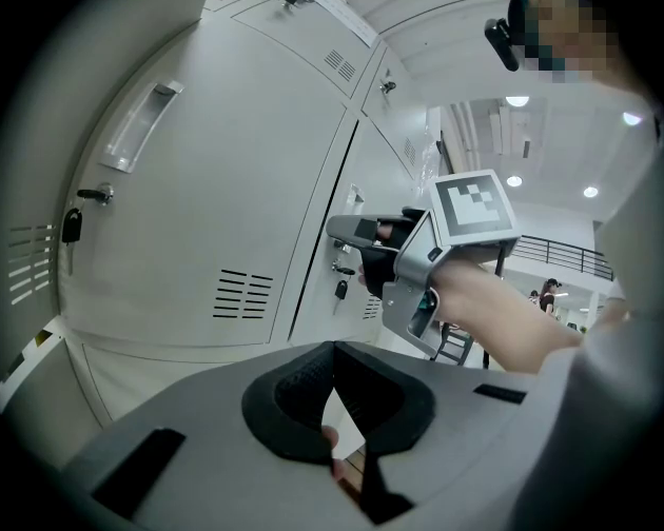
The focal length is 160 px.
From the lens, the surface at x=444, y=246 is about 10.7 centimeters away.
The direct distance between the surface at x=288, y=126 and the surface at x=239, y=270 works out to 19.4 centimeters.
The depth at the surface at x=359, y=263 is 30.3 centimeters.
The surface at x=308, y=231 has a depth from the camera of 22.2 centimeters.
In this image, the depth of the surface at x=239, y=270 is roughly 17.0 centimeters.
The distance from the camera to the surface at x=435, y=297 is 12.6 centimeters.
